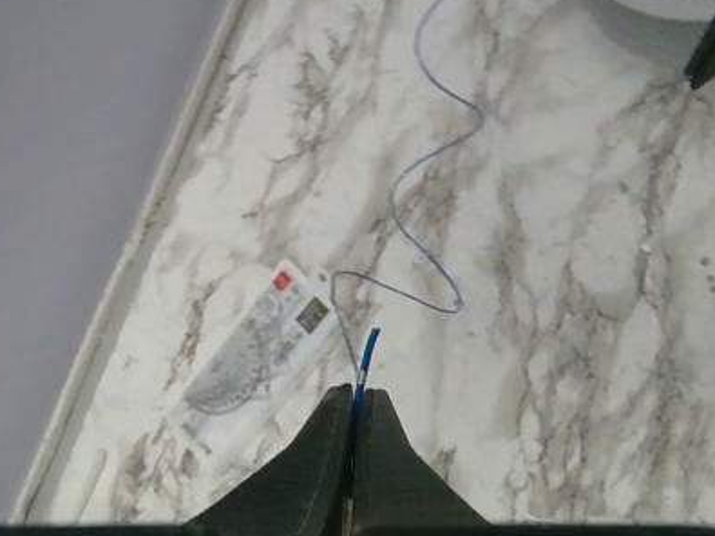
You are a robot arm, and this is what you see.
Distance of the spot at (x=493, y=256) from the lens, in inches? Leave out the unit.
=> 20.0
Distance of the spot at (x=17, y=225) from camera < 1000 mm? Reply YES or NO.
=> YES
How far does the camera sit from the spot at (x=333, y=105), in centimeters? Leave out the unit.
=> 59.4
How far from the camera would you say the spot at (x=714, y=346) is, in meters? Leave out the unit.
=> 0.433
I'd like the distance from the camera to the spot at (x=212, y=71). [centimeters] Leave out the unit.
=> 66.0
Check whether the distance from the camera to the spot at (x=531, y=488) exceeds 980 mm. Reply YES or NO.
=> NO
